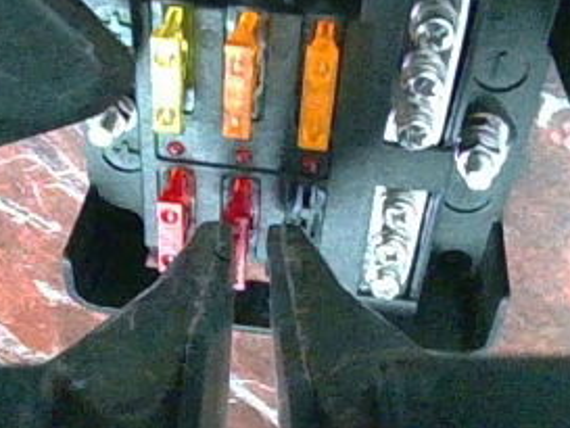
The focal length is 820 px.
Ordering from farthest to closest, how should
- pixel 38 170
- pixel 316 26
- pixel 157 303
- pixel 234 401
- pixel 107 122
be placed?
pixel 234 401
pixel 38 170
pixel 107 122
pixel 316 26
pixel 157 303

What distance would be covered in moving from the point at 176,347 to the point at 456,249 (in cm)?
9.4

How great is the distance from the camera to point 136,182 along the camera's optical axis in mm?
170

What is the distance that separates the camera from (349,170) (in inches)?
5.81

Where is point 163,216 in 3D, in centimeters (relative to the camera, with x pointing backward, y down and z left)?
(-15.3, 0.0, 2.3)

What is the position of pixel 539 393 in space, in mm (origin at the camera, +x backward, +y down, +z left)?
(-35, 7, -10)

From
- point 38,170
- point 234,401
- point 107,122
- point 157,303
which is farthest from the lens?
point 234,401

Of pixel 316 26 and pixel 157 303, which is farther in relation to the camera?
pixel 316 26

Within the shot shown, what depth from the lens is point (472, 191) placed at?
0.505 feet

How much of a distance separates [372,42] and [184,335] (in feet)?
0.20

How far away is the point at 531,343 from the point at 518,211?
0.05m

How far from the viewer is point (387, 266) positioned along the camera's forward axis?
163 mm

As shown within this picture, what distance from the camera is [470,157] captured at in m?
0.14

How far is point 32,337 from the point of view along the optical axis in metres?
0.24

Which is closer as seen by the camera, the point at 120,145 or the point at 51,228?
the point at 120,145

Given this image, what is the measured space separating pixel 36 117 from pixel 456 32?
0.07 m

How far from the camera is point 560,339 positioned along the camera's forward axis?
0.21 m

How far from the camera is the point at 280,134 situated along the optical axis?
0.14 m

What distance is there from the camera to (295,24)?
12.9cm

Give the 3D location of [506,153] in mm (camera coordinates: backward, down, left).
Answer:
(-150, -11, -40)

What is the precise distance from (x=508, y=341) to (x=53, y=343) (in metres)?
0.13

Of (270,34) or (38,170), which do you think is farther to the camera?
(38,170)

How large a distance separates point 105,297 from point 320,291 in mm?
78
